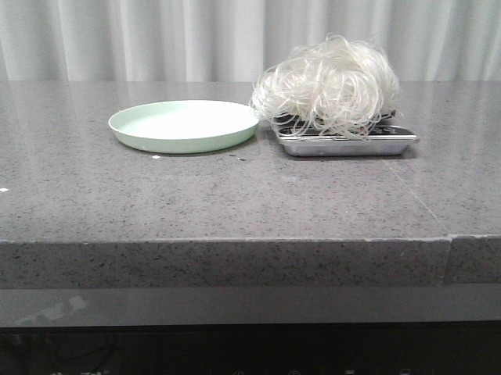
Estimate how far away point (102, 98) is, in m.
0.889
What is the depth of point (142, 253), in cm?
26.2
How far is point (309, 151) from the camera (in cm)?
39.1
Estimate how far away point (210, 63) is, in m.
0.888
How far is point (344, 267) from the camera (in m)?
0.267
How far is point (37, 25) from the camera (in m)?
0.850
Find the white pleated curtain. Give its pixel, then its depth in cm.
(41, 41), 86.5 cm
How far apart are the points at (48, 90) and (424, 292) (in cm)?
89.8
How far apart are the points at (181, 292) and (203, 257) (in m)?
0.051
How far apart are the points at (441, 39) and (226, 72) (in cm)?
46.8
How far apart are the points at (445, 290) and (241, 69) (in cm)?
66.8
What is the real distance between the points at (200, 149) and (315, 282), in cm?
19.6
